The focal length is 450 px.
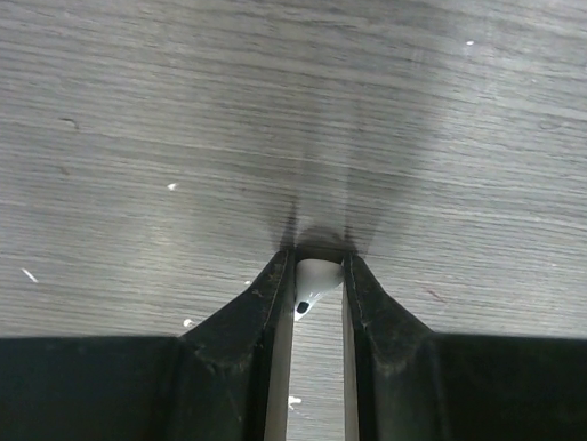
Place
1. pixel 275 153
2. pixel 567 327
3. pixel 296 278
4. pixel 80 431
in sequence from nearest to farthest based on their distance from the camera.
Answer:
pixel 80 431 < pixel 275 153 < pixel 296 278 < pixel 567 327

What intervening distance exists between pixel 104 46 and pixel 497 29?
0.092m

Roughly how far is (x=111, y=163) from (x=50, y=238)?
0.132 ft

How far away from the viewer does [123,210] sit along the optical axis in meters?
0.140

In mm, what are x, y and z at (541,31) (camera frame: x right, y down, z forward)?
(57, -44, 98)

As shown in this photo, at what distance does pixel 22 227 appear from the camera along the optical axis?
0.147m

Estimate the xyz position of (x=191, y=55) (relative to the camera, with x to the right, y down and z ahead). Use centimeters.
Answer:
(-2.4, -3.9, 10.7)

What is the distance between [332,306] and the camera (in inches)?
6.56

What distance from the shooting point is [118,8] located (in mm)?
101

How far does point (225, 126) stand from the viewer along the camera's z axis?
11.9 cm

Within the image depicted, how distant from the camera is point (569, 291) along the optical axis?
156 mm

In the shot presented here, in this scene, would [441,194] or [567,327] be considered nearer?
[441,194]

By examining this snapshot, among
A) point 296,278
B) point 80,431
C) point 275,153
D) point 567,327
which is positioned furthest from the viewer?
point 567,327

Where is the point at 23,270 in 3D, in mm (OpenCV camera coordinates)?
(-93, 17, 160)

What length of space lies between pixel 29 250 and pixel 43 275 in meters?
0.012

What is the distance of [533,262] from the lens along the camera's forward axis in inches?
5.78

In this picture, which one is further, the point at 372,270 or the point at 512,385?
the point at 372,270

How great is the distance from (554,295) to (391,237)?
6.9cm

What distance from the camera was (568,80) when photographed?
10.5 cm

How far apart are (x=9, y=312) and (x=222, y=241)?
3.71 inches

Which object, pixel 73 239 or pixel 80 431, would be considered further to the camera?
pixel 73 239

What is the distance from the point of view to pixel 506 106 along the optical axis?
0.111 meters

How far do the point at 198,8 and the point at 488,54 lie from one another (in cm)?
6.8
